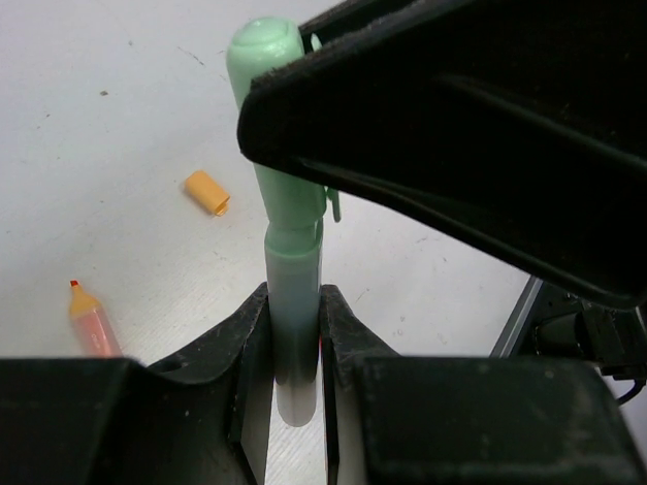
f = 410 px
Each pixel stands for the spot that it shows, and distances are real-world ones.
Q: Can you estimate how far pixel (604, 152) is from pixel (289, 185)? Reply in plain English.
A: The real-world distance between pixel (289, 185) and pixel (604, 152) is approximately 56 mm.
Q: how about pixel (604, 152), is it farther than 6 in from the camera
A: no
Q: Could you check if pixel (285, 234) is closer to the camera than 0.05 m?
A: no
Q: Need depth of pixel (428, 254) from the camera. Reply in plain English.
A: Seen from the camera, pixel (428, 254) lies at a depth of 476 mm.
